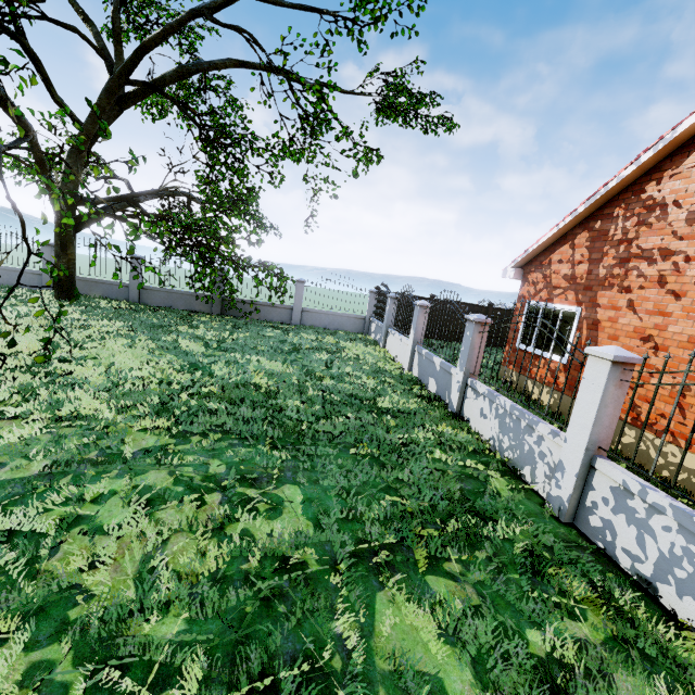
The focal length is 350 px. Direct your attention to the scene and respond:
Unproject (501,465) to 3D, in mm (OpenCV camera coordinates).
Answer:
(2644, 2028, 5980)

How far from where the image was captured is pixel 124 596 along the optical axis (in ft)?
9.25

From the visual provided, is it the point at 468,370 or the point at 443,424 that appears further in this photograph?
the point at 468,370

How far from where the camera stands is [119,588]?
2756mm

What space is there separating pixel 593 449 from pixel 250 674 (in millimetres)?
4436

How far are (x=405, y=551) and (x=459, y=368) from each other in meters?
4.78

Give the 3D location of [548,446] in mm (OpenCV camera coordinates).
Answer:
(3003, 1481, 5180)

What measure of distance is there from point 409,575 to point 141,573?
2470 mm

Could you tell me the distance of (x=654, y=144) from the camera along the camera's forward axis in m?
6.75

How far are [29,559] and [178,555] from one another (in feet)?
3.92

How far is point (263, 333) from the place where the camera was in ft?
46.0

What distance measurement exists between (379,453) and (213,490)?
2628 mm

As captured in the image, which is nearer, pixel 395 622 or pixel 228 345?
pixel 395 622

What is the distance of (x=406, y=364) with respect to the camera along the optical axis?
11.2 meters

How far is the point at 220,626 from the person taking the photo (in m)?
2.65

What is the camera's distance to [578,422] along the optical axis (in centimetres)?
457

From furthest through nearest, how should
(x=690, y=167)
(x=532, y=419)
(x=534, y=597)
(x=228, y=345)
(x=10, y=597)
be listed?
(x=228, y=345) → (x=690, y=167) → (x=532, y=419) → (x=534, y=597) → (x=10, y=597)

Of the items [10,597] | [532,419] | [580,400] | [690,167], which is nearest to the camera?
[10,597]

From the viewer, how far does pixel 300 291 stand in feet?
55.2

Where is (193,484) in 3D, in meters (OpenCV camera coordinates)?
(-1.90, 1.70, 4.30)

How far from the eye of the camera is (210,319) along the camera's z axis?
1485cm

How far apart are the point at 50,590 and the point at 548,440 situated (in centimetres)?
593

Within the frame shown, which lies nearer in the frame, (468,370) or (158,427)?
(158,427)
